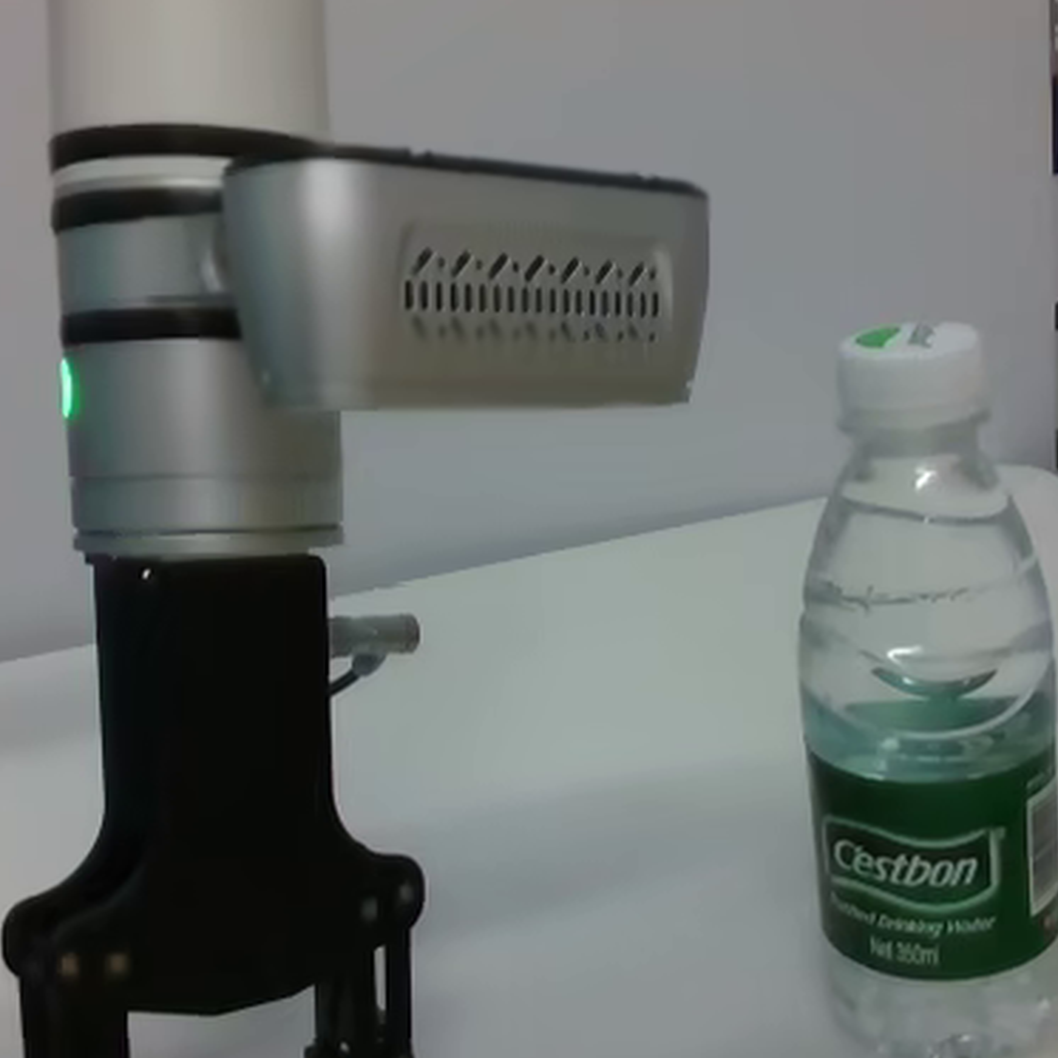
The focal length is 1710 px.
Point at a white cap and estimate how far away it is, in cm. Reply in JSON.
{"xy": [911, 372], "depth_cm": 36.7}
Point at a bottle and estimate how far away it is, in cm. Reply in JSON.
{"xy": [923, 616], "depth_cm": 38.6}
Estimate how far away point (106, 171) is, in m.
0.32
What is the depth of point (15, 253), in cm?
73.1
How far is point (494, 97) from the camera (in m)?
0.76
